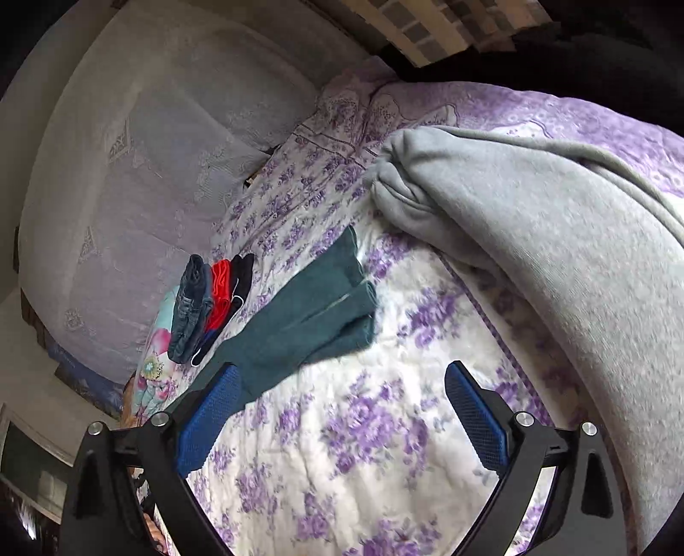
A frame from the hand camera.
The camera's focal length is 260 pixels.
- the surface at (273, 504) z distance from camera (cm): 17.6
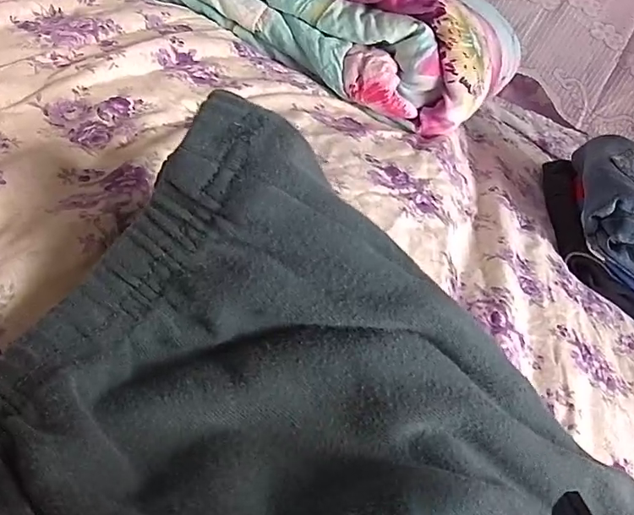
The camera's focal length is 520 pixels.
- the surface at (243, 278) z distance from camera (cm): 12.3
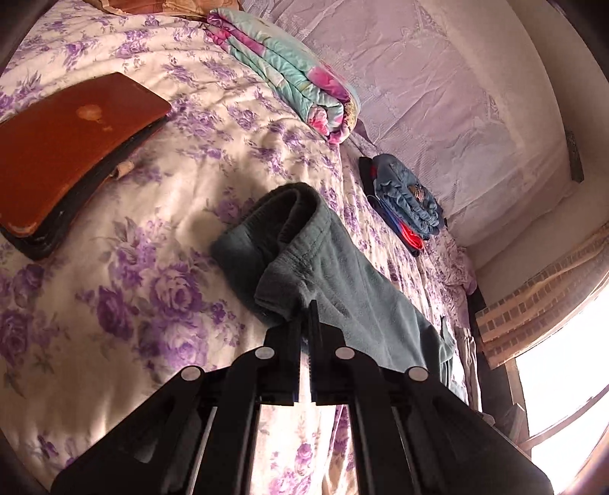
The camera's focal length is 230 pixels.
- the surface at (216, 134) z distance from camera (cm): 18.2
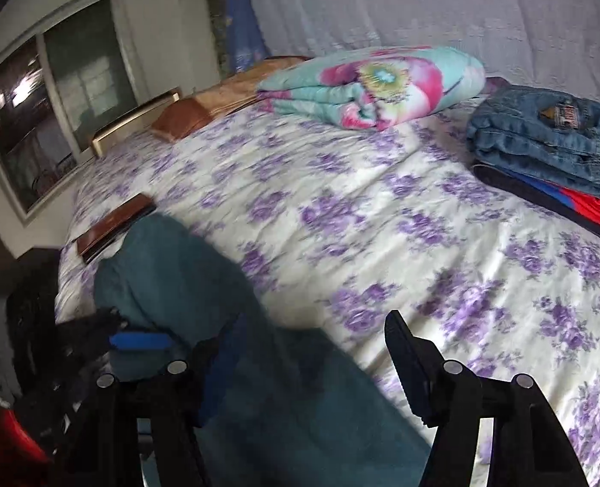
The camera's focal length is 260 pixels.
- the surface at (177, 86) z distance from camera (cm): 130.7
